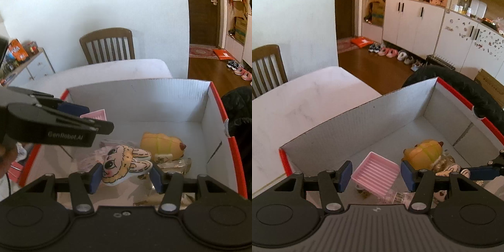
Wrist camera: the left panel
**Question:** depth from camera for the wooden chair at (108, 45)
**Answer:** about 42.3 inches

**Question:** Q: distance between the wooden chair at (108, 45) and the point at (138, 57)?
**Answer:** about 10.9 inches

**Question:** Checking: how far is the point at (187, 163) from my camera right now?
**Answer:** about 8.6 inches

**Question:** What's the camera's distance to the point at (155, 178)?
**Answer:** about 4.2 inches

**Question:** If you measured from the camera, would the point at (80, 131) or the point at (230, 34) be closer?
**Answer:** the point at (80, 131)

**Question:** Depth to the point at (138, 57), please.
**Answer:** about 45.4 inches

**Question:** Which one is deeper in the image, the point at (98, 65) or the point at (223, 161)?
**Answer:** the point at (98, 65)

